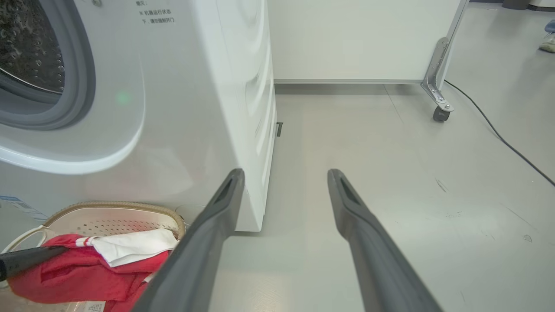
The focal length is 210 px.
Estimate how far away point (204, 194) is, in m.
0.371
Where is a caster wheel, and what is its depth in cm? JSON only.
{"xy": [440, 114], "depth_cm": 72.8}
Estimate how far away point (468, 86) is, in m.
0.913
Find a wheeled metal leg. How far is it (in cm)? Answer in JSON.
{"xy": [430, 83], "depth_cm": 80.6}
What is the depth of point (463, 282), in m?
0.393
